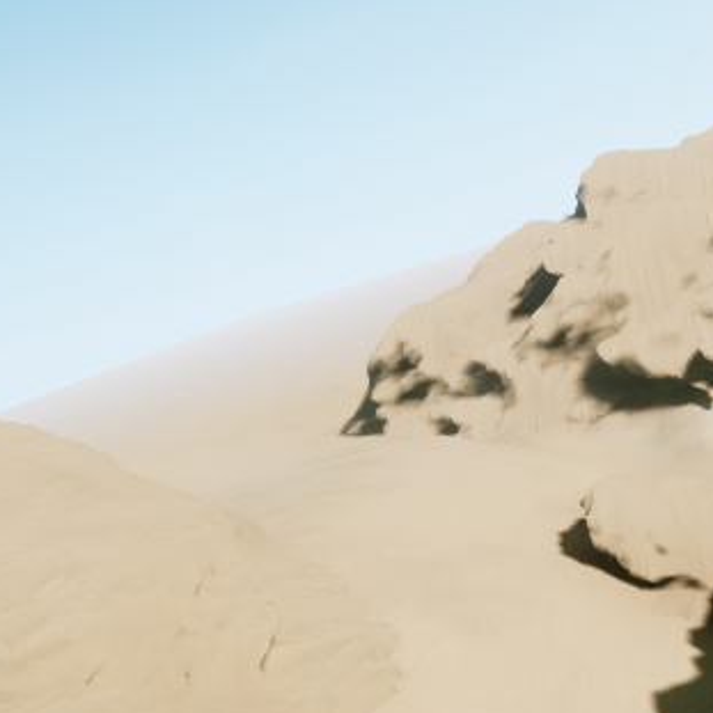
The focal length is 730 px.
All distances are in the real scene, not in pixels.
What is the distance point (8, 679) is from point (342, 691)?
593 inches

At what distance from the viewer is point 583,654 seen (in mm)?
36079

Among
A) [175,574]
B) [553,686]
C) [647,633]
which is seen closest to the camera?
[175,574]

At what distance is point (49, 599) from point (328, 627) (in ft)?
54.7

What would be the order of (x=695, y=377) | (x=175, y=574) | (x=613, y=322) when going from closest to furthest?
(x=175, y=574), (x=695, y=377), (x=613, y=322)

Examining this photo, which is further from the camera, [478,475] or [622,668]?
[478,475]

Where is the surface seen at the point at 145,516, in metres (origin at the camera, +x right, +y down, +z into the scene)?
(-8.88, 6.77, 29.78)

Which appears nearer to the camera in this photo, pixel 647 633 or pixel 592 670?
pixel 592 670

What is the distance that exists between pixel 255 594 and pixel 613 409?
5457 centimetres

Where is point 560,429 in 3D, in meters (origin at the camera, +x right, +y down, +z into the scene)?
(20.85, 7.90, 77.87)

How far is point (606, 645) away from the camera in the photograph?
3672 centimetres

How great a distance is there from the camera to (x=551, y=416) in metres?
79.6

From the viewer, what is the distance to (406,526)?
51230 mm

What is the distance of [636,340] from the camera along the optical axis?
7349 centimetres

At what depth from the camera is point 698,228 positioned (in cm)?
7881

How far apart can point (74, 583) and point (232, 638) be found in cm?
682

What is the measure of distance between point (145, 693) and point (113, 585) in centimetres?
360

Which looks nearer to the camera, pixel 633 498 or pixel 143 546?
pixel 143 546

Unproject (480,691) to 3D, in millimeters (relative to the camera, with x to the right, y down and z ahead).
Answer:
(5602, 15608, 34008)

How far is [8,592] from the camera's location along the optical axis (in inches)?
851

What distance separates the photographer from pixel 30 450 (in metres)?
34.6

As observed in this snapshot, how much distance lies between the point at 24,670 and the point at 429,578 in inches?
1122

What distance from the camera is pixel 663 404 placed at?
232ft
